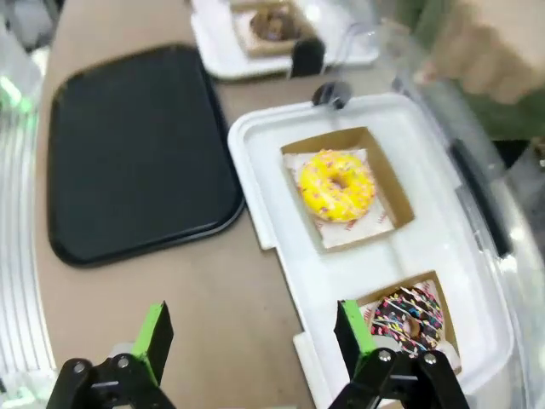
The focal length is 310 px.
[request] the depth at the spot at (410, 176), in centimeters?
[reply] 41.5 cm.
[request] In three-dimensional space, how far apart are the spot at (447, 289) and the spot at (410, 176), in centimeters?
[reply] 16.8 cm.
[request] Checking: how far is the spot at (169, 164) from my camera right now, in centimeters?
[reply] 37.9 cm.
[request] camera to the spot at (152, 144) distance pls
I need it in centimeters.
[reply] 38.8 cm.
